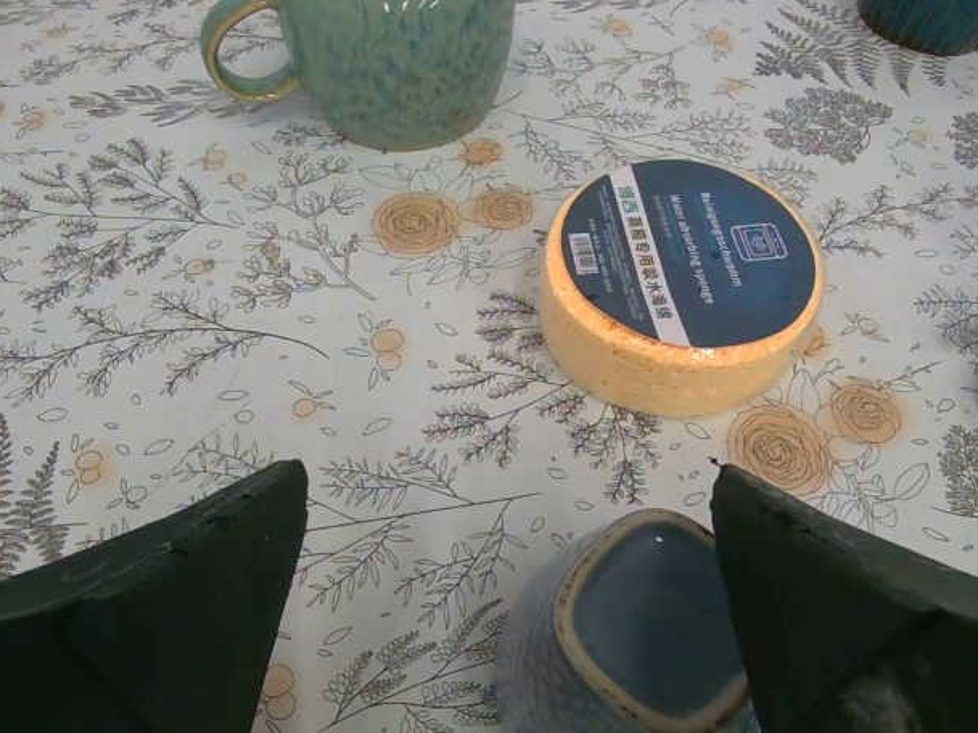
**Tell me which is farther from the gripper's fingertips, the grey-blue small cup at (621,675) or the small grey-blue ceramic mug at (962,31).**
the small grey-blue ceramic mug

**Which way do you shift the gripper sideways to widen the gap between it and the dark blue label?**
left

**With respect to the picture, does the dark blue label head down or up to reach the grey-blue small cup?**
down

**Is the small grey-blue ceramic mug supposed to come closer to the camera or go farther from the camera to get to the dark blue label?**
closer

